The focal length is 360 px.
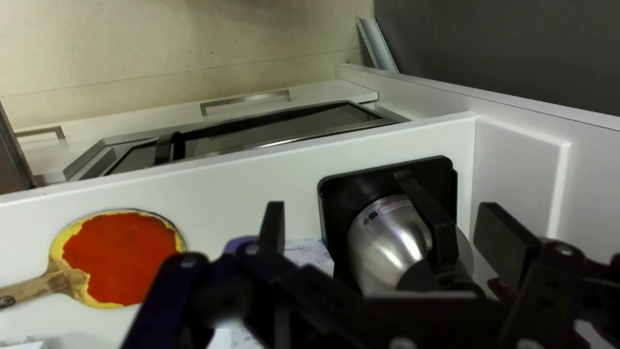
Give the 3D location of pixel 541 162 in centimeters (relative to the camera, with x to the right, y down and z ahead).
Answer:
(28.5, -1.6, 44.4)

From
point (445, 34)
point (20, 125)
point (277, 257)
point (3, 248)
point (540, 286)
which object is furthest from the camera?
point (20, 125)

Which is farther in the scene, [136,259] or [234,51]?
[234,51]

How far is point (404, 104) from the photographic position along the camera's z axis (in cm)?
82.0

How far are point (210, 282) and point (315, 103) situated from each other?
82.6 cm

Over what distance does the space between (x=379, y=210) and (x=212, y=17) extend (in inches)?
38.62

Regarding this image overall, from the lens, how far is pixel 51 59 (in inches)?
44.38

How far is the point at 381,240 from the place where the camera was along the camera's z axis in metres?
0.475

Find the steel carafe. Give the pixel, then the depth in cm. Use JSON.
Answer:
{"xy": [385, 237], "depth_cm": 47.4}

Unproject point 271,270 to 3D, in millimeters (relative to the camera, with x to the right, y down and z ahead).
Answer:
(-12, 28, 104)

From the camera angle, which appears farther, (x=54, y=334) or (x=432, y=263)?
(x=54, y=334)

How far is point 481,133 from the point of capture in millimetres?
545

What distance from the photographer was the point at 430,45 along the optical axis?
40.20 inches

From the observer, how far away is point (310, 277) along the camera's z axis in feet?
0.307

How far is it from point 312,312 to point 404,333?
0.021 meters

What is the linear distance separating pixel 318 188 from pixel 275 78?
0.887 meters

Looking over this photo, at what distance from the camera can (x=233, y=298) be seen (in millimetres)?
114

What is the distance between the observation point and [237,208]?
1.685 feet
